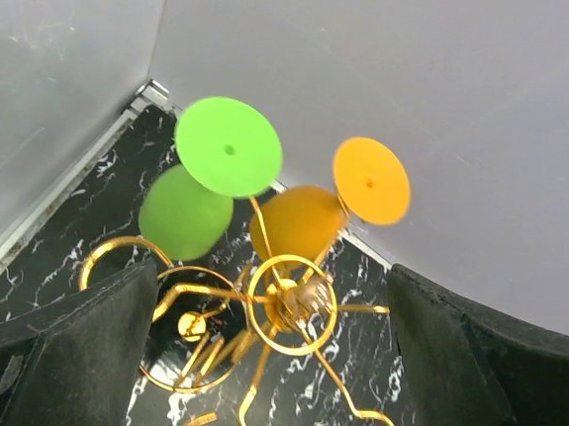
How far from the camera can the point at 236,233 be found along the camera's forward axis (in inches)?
22.88

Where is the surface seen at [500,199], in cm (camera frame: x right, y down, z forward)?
(29.1, -1.8, 52.7)

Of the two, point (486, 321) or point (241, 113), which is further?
point (241, 113)

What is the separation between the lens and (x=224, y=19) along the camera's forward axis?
1.550 feet

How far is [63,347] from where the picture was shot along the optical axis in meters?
0.082

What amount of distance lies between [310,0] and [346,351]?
1.589 ft

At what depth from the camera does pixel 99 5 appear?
350 millimetres

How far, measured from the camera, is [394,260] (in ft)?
2.324

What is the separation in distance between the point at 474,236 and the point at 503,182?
122 mm

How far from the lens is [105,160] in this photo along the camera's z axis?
527mm

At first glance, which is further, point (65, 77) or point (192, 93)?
point (192, 93)

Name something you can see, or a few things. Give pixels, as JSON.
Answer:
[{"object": "orange wine glass", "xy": [297, 221]}, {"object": "green wine glass", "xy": [185, 213]}]

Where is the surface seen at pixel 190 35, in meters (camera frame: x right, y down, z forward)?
(-0.124, -0.234, 0.510)

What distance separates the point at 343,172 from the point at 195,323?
299 mm

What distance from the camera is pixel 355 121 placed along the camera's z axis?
516 millimetres

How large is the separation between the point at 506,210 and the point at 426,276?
0.228 metres

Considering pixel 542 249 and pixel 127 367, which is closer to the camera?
pixel 127 367

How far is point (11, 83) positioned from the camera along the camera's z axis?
0.995 ft
